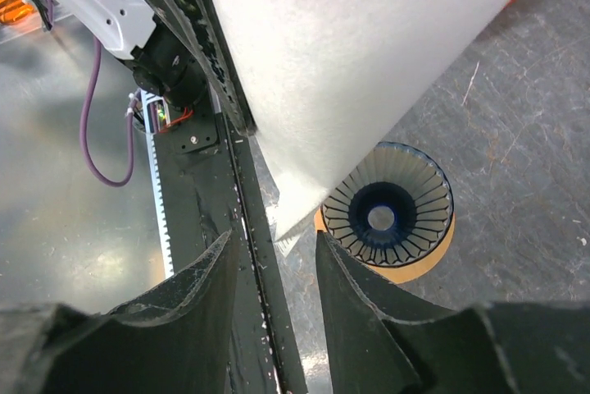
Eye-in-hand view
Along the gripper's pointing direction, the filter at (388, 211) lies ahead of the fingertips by 11.7 centimeters.
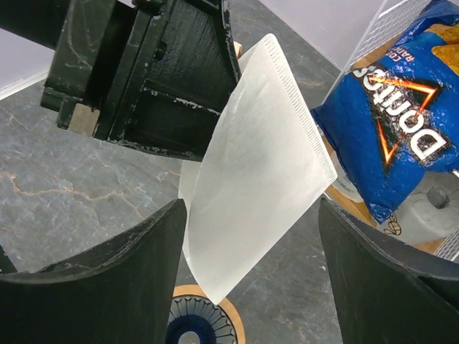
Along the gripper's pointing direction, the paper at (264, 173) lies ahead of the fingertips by 2.6 centimeters.
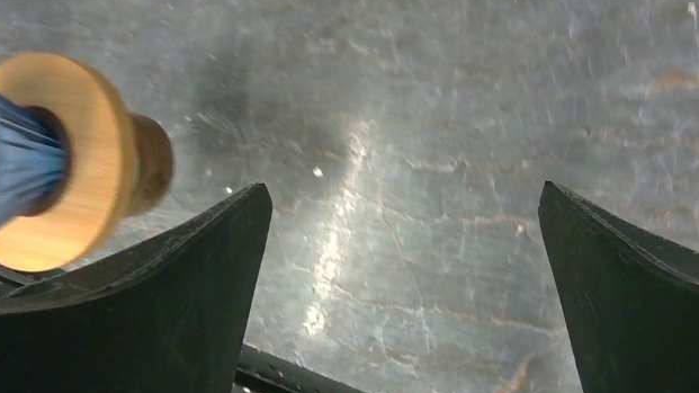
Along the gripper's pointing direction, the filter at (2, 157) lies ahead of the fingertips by 4.4 centimeters.
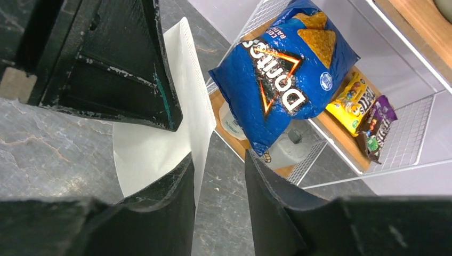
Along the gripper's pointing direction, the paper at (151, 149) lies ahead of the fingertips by 1.1 centimeters.
